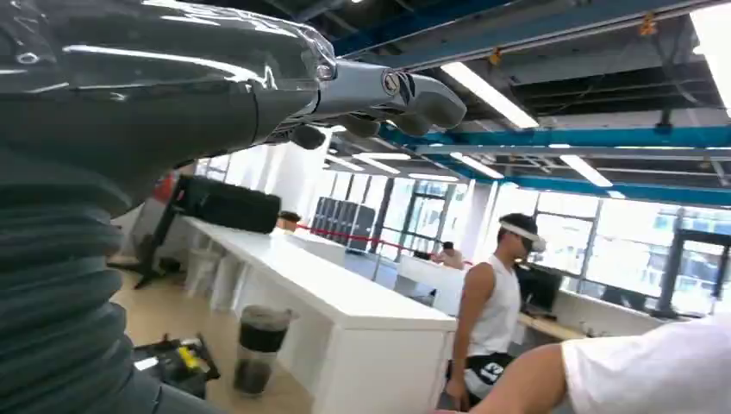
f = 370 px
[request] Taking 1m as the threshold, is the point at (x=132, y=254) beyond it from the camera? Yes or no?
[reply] Yes
